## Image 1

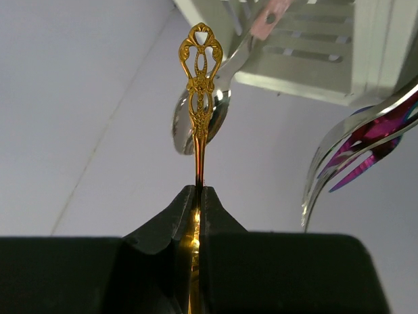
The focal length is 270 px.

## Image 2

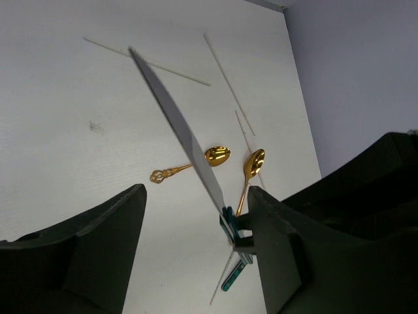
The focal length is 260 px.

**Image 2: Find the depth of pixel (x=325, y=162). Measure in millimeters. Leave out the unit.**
742

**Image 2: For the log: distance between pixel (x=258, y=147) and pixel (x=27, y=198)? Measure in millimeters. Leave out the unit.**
438

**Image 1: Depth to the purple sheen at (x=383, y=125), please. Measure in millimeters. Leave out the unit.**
127

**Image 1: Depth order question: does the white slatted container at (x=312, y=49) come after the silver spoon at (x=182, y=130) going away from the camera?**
Nope

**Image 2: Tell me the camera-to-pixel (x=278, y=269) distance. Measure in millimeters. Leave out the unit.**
90

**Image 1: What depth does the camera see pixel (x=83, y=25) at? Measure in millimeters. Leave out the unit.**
302

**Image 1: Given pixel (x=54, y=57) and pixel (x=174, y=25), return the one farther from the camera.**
pixel (x=174, y=25)

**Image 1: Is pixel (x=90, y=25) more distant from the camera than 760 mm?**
Nope

